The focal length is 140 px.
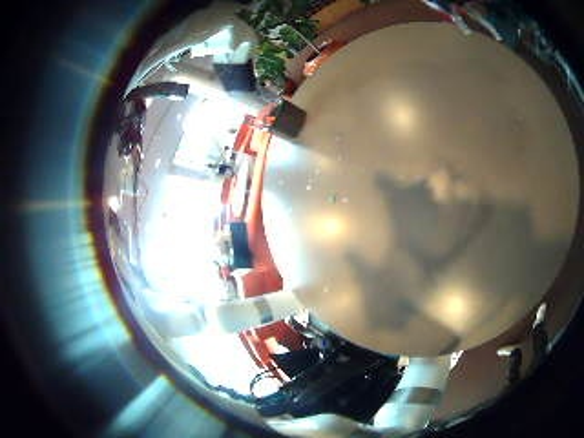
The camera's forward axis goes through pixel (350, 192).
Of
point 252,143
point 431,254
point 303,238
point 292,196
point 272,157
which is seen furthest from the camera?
point 252,143

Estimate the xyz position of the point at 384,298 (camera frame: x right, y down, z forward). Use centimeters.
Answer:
(5.3, 16.6, 17.8)

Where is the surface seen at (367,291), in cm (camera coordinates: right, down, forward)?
(2.8, 16.2, 19.5)

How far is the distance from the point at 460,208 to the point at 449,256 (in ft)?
0.207

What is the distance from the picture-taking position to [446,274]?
0.139m

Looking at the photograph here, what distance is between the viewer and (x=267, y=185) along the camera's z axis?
1.520 ft

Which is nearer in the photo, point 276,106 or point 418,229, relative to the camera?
point 418,229

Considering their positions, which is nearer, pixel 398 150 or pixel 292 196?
pixel 398 150

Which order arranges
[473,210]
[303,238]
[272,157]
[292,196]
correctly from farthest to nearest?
[272,157]
[292,196]
[303,238]
[473,210]

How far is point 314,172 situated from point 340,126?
0.392ft

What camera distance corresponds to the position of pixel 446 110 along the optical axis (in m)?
0.166

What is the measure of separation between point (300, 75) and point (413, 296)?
3.218m

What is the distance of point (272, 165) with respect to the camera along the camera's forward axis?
460 millimetres

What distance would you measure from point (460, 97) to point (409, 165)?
0.489 feet

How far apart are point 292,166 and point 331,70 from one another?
36.7 cm

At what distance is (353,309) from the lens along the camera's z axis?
20.2 centimetres

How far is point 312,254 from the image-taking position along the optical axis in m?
0.276

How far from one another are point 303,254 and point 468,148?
0.370 meters

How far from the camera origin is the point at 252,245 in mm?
839

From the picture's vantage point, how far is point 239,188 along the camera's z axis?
1.667 m

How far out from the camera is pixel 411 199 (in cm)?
18.4

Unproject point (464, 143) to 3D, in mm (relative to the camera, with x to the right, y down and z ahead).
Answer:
(159, -69, 149)

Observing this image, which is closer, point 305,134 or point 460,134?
point 460,134
